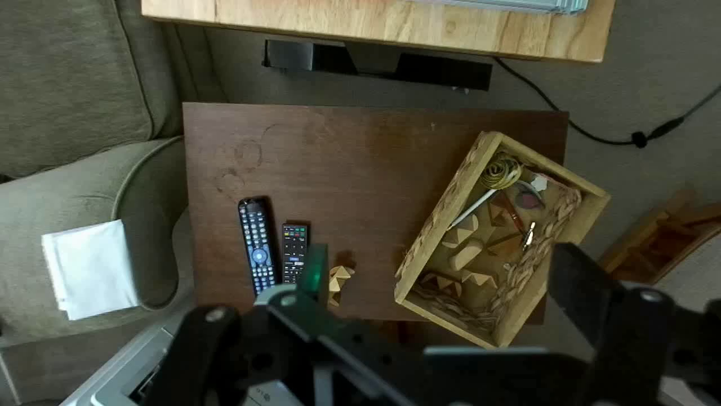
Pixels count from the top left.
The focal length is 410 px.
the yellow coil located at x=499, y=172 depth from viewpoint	0.663 m.
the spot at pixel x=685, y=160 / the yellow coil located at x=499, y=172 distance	0.900 m.
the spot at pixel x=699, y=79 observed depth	1.155 m.
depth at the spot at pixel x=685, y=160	1.202 m.
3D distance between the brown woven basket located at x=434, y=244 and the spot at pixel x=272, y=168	0.311 m.
